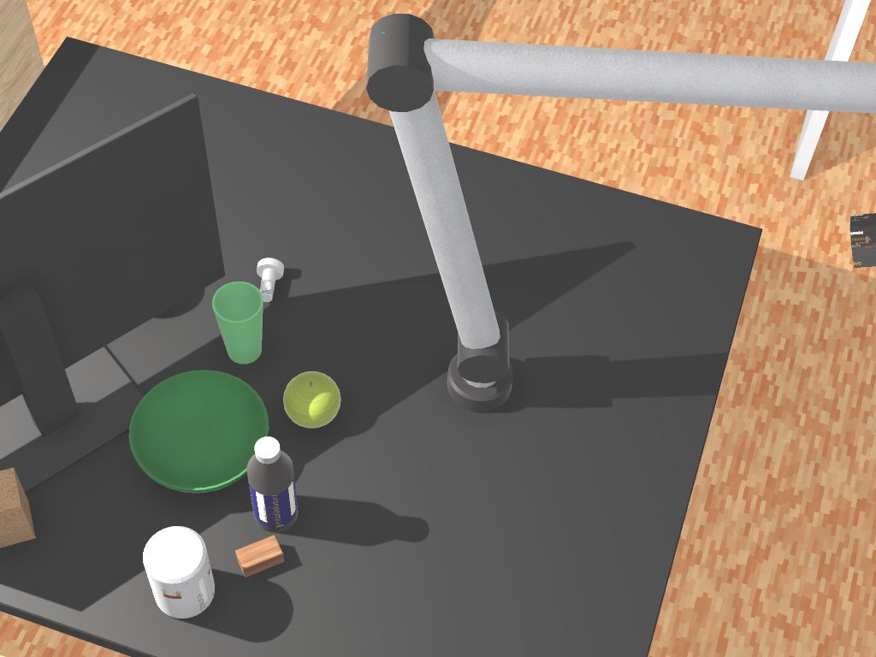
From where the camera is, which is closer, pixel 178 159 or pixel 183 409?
pixel 178 159

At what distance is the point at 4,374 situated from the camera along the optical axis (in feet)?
5.79

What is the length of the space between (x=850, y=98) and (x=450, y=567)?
2.458 ft

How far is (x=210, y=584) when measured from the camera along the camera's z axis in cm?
172.2

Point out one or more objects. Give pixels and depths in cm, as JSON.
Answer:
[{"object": "cup", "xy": [235, 310], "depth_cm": 192.8}, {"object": "can", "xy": [179, 571], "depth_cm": 165.8}]

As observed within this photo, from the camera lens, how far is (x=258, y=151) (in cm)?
216.9

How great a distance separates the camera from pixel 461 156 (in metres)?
2.18

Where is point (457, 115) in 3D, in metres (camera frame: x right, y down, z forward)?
(0.047, -0.518, 3.462)

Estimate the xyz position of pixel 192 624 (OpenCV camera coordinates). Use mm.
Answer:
(-300, 360, 1738)

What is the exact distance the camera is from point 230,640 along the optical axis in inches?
68.04

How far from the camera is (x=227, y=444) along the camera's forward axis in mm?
1876

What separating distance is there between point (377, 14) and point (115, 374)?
1950 mm

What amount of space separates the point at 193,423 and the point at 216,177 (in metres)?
0.43

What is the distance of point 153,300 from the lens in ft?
6.12

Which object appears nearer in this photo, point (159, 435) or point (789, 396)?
point (159, 435)

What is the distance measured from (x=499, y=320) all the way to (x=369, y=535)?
32.3 cm

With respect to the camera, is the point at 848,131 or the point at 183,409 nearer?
the point at 183,409

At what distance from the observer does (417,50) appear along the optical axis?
55.62 inches
